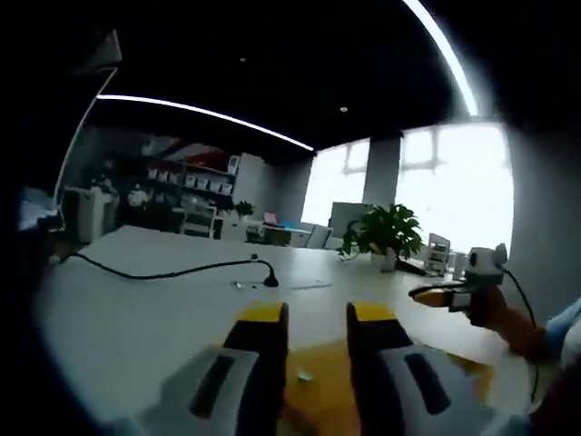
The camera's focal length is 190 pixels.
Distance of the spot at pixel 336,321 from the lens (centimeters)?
32.9 centimeters or so.

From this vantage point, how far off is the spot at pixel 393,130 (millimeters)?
2739 millimeters or so.

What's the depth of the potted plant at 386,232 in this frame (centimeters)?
It's about 93.5 centimeters away.

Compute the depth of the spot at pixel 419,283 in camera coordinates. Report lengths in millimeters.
Its depth is about 743 millimeters.

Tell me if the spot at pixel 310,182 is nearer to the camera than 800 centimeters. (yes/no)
yes

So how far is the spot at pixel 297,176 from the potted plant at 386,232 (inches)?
roughly 169.2 inches

